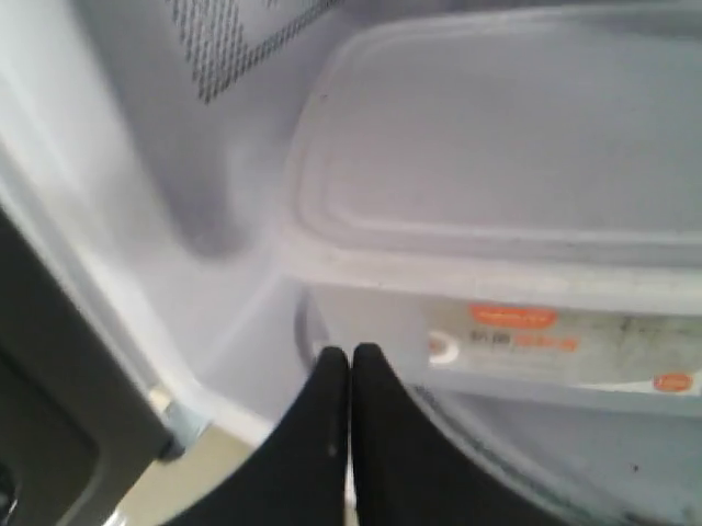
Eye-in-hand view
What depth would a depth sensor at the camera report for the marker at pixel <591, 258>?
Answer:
No marker in view, so I can't say.
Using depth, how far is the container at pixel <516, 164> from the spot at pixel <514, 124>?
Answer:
about 1.8 cm
